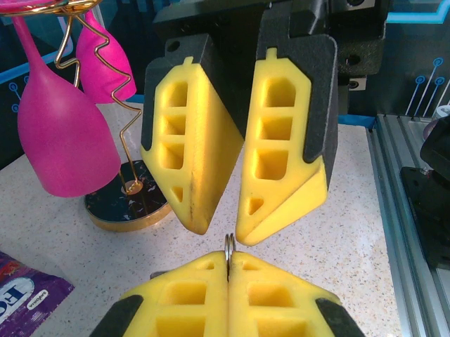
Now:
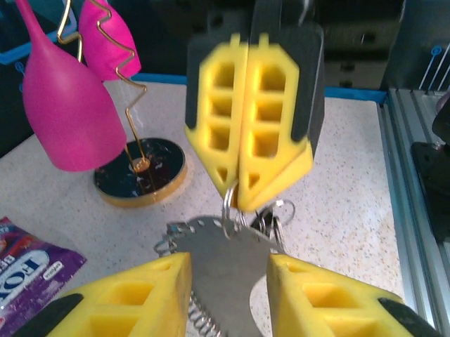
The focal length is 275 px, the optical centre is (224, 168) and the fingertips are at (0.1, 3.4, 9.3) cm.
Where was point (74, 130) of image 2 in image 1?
[66, 153]
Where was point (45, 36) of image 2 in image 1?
[43, 62]
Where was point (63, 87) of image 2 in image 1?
[57, 110]
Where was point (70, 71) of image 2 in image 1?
[65, 95]
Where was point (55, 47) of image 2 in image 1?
[52, 73]
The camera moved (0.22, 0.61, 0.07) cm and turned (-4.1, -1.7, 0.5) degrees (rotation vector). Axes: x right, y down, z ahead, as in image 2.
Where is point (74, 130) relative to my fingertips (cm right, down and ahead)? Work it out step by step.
In image 1: (66, 153)
Lens distortion: small
Without the rotation = (66, 153) rotated by (4.1, 1.7, -0.5) degrees = (76, 135)
Disparity in y = 135 − 130 = 5 px, too small to triangulate
Estimated depth ≈ 25.1 cm
Right of the camera ≈ -13.9 cm
Down from the camera ≈ -3.4 cm
From the fingertips = (right, down, depth) − fingertips = (-13.9, -3.4, 25.1) − (0.1, 3.4, 9.3) = (-14.0, -6.8, 15.8) cm
Is that point where the fingertips would close? no
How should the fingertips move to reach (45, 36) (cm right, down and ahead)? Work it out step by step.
In image 1: (43, 62)
Lens distortion: small
Without the rotation = (43, 62) rotated by (4.1, 1.7, -0.5) degrees = (48, 43)
Disparity in y = 43 − 36 = 7 px, too small to triangulate
Estimated depth ≈ 22.5 cm
Right of the camera ≈ -14.9 cm
Down from the camera ≈ -10.9 cm
From the fingertips = (right, down, depth) − fingertips = (-14.9, -10.9, 22.5) − (0.1, 3.4, 9.3) = (-15.0, -14.3, 13.2) cm
Is that point where the fingertips would close? no
